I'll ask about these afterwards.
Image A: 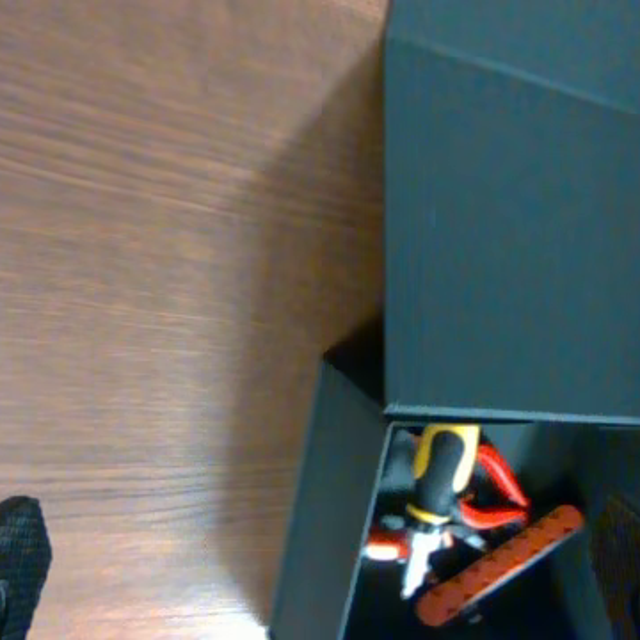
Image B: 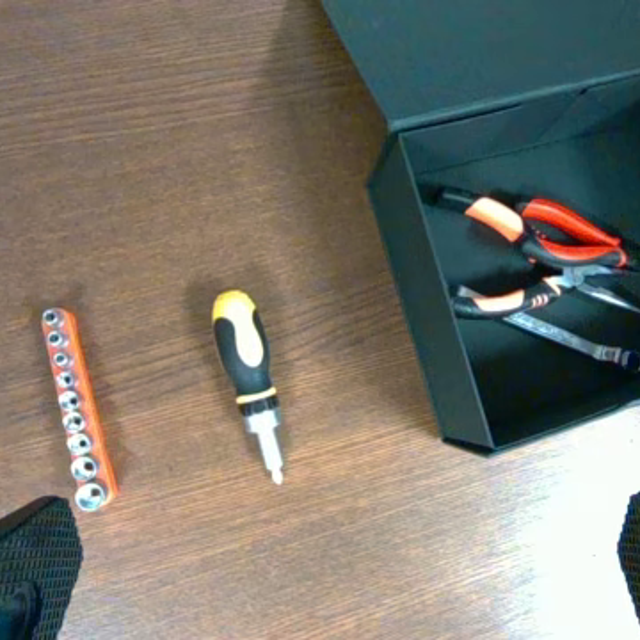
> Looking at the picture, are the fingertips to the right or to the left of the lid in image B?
Left.
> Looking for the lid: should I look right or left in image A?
Right.
